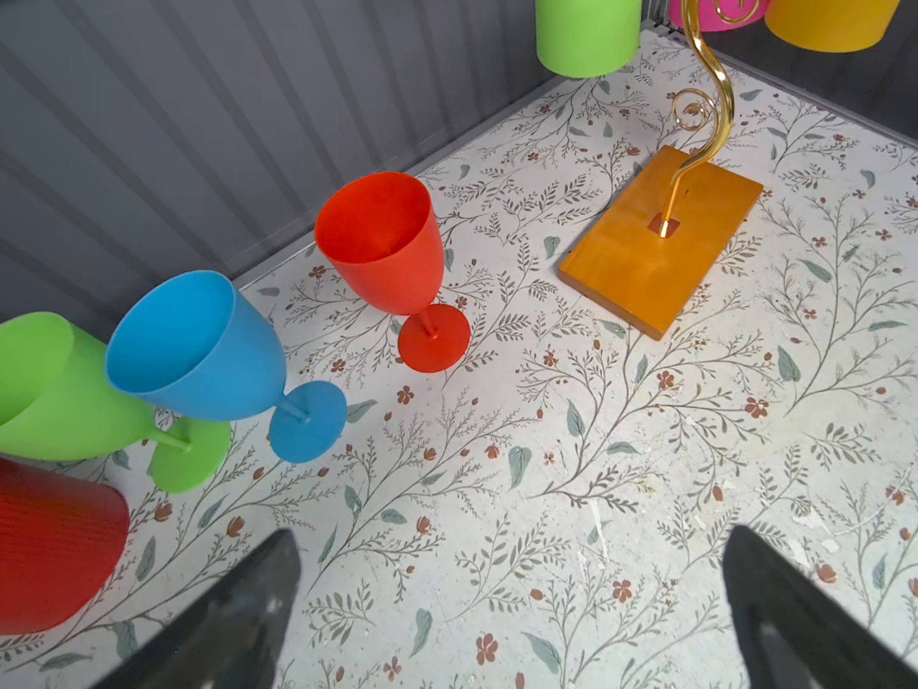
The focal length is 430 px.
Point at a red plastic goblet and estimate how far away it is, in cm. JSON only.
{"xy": [375, 232], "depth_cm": 34.5}
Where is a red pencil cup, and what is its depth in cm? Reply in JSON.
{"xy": [11, 534], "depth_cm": 29.3}
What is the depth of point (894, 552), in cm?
30.5
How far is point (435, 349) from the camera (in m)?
0.43
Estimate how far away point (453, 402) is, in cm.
40.1
